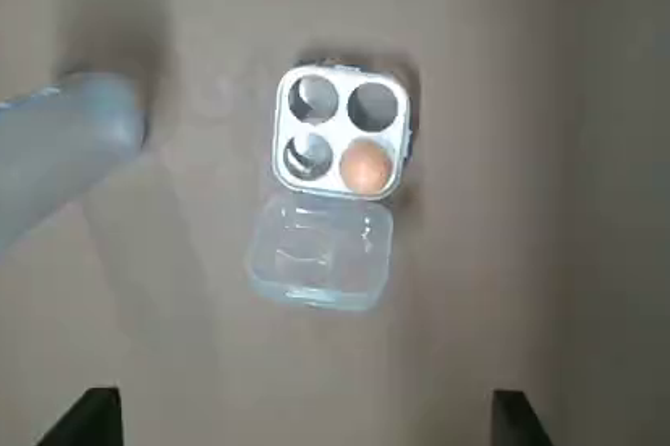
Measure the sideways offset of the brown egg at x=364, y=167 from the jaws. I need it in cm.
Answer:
right 1.8 centimeters
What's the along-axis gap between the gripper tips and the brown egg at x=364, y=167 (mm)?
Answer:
336 millimeters
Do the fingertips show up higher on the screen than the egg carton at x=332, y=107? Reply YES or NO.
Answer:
NO
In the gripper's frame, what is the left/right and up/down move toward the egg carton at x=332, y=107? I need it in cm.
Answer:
left 0.8 centimeters, up 7.7 centimeters
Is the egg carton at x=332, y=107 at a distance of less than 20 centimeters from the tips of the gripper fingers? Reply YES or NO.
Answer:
NO
